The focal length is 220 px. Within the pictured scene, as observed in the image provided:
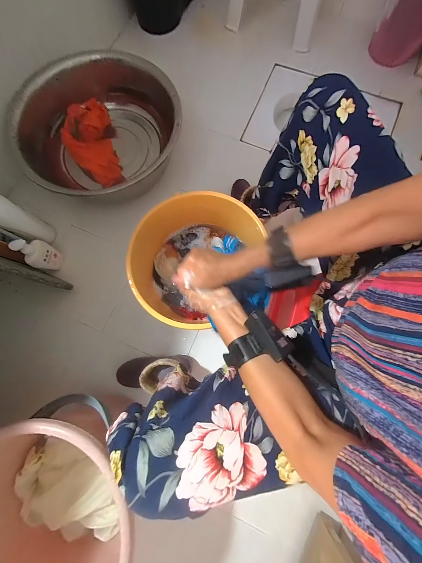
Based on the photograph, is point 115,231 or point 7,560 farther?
point 115,231

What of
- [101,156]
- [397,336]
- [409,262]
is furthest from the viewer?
[101,156]

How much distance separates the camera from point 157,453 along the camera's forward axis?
26.5 cm

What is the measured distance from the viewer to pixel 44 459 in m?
0.516

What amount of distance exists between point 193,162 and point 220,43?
71.6 cm

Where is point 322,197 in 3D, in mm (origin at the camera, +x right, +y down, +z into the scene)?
(215, -162, 419)

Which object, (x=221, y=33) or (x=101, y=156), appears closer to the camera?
(x=101, y=156)

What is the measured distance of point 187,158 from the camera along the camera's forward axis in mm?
844

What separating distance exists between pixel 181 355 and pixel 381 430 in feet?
1.917

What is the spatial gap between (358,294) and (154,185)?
0.766m

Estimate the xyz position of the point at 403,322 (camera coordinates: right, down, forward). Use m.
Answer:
(0.198, 0.043, 0.223)

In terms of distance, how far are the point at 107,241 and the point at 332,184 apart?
2.432ft

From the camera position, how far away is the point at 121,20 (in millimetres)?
1077

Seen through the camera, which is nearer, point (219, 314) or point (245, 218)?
point (219, 314)

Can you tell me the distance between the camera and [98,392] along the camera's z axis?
2.198 feet

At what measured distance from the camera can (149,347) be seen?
2.424ft

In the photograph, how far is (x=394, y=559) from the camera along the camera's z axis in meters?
0.134

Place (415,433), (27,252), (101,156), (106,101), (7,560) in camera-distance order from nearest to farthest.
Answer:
(415,433) < (7,560) < (27,252) < (101,156) < (106,101)

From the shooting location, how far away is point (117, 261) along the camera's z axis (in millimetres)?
804

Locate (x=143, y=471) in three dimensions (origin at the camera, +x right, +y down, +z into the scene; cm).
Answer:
(-7.9, 22.4, 25.6)

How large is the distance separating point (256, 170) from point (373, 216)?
2.411ft

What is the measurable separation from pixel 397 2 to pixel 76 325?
165.5cm

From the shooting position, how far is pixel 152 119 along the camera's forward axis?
0.879 metres
